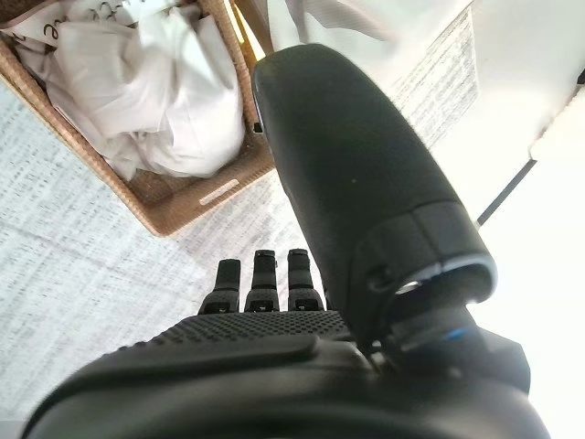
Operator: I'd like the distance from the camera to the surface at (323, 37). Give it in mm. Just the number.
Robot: 489
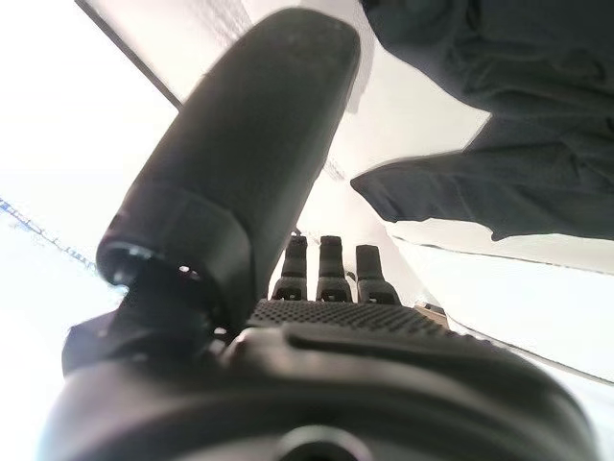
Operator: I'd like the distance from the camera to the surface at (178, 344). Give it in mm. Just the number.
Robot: 51
